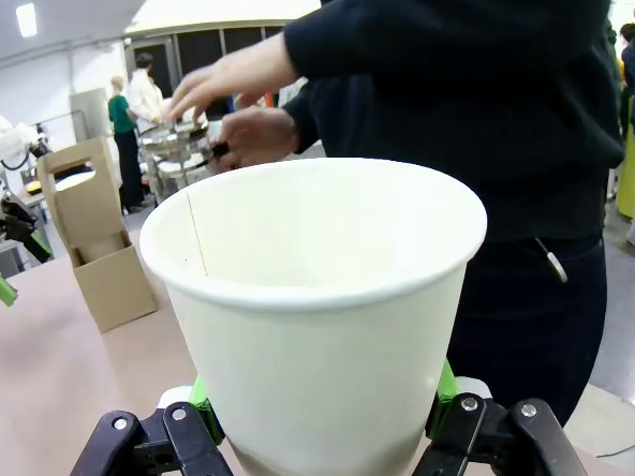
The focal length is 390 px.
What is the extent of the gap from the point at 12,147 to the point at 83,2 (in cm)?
458.0

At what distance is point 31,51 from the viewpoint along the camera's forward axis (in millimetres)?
4295

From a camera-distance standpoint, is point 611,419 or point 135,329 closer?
point 135,329

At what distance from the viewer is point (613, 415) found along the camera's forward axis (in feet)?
3.59

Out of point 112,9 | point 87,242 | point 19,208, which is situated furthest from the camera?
point 112,9

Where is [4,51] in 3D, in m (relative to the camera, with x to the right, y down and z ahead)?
(-4.276, -2.631, 3.679)

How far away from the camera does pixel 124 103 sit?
13.045ft

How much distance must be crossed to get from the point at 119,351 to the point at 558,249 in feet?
1.50

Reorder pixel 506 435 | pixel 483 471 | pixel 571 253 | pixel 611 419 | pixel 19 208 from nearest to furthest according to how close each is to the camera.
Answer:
pixel 506 435 < pixel 483 471 < pixel 571 253 < pixel 19 208 < pixel 611 419

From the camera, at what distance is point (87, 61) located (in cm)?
498.3

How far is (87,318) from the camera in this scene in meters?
0.46

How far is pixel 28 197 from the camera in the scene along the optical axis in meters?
1.55

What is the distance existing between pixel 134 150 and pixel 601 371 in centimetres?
469.7

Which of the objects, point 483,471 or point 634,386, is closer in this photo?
point 483,471

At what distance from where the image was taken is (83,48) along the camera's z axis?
4872 mm

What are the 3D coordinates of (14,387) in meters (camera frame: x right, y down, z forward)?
(-0.342, 0.166, 0.323)

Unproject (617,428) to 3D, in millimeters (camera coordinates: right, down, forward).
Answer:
(1140, 702, 1030)

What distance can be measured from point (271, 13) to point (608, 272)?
6564 millimetres

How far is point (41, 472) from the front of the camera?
0.22 m

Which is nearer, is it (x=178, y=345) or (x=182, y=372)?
(x=182, y=372)

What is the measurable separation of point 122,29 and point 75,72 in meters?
1.00

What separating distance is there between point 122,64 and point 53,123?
1476 mm

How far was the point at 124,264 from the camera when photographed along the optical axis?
1.398 feet
